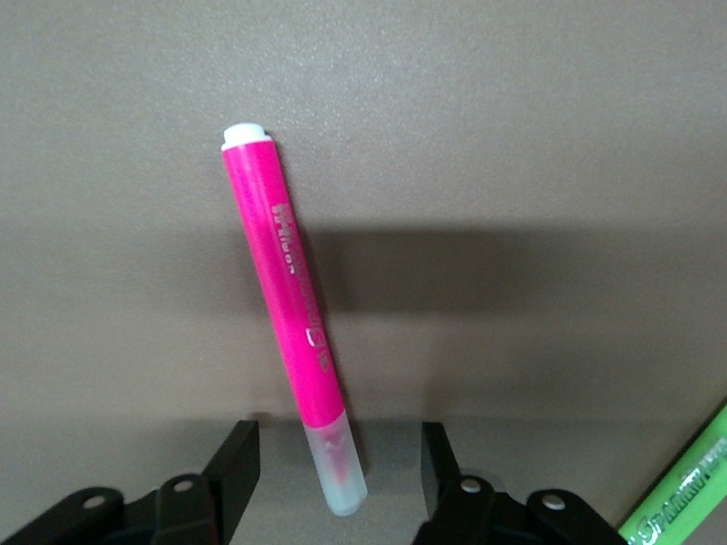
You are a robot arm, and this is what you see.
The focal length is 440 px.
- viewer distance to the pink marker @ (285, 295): 13.8 cm
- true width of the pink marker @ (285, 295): 1.6 cm
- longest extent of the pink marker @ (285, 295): 13.7 cm
